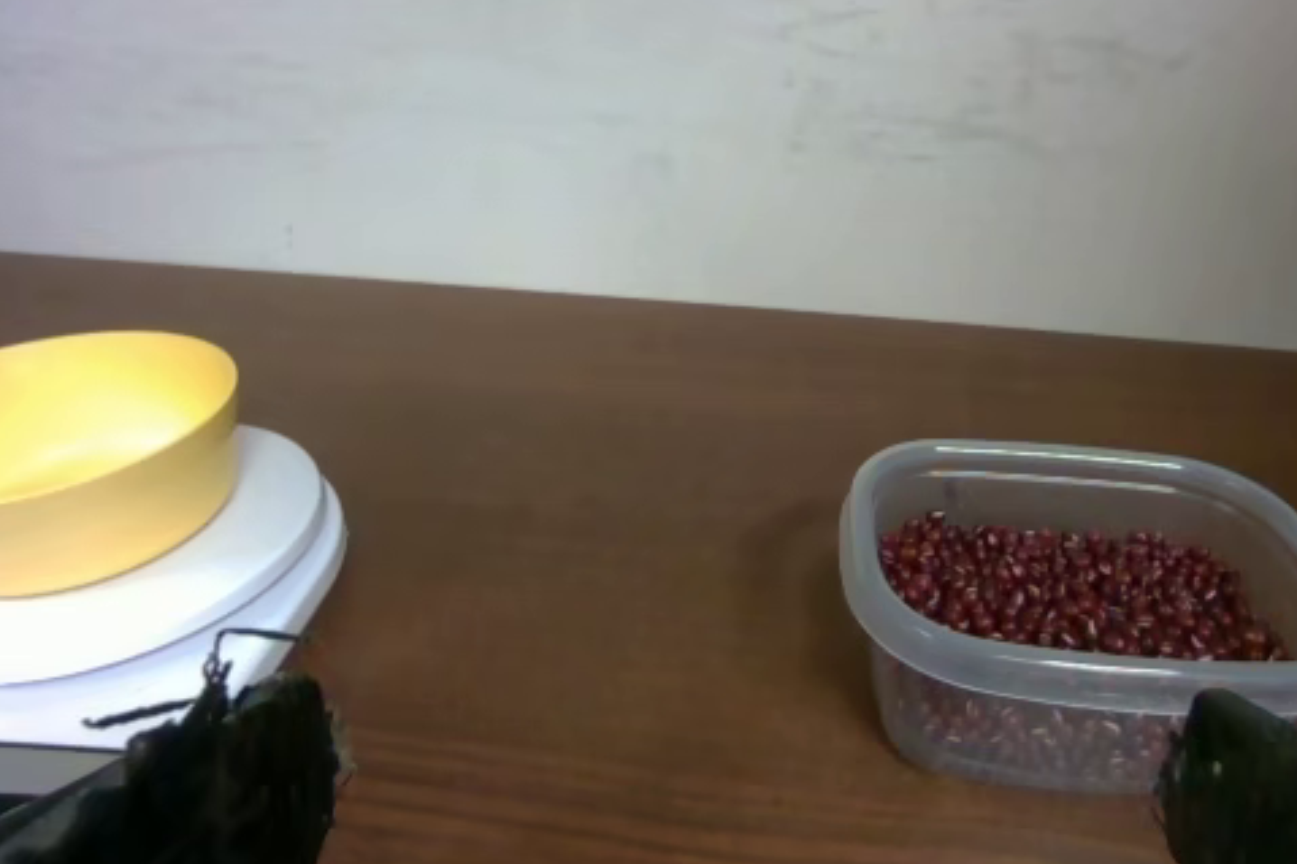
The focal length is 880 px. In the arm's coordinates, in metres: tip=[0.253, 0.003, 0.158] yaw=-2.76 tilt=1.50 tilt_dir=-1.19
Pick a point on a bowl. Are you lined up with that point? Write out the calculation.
Bowl: pixel (69, 432)
Spot straight below the gripper: below the image
Offset right in the image: about -0.275 m
Offset up in the image: about 0.233 m
Image right, in the arm's axes = (cos(yaw), sin(yaw)) = (cos(-2.76), sin(-2.76)) = (-0.928, -0.372)
Image up, in the arm's axes = (-sin(yaw), cos(yaw)) = (0.372, -0.928)
Move = offset right * image right + offset up * image up = -0.275 * (-0.928, -0.372) + 0.233 * (0.372, -0.928) = (0.342, -0.114) m
Target = tip + move = (0.253, 0.003) + (0.342, -0.114) = (0.595, -0.111) m
Length of the move = sqrt(0.342^2 + (-0.114)^2) = 0.360 m
Lined up (within 0.02 m)? 0.360 >= 0.02, so no
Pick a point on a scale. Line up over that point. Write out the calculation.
Scale: pixel (44, 662)
Spot straight below the gripper: below the image
Offset right in the image: about -0.219 m
Offset up in the image: about 0.132 m
Image right, in the arm's axes = (cos(yaw), sin(yaw)) = (cos(-2.76), sin(-2.76)) = (-0.928, -0.372)
Image up, in the arm's axes = (-sin(yaw), cos(yaw)) = (0.372, -0.928)
Move = offset right * image right + offset up * image up = -0.219 * (-0.928, -0.372) + 0.132 * (0.372, -0.928) = (0.252, -0.041) m
Target = tip + move = (0.253, 0.003) + (0.252, -0.041) = (0.505, -0.038) m
Length of the move = sqrt(0.252^2 + (-0.041)^2) = 0.255 m
Lined up to begin with (within 0.02 m)? 0.255 >= 0.02, so no
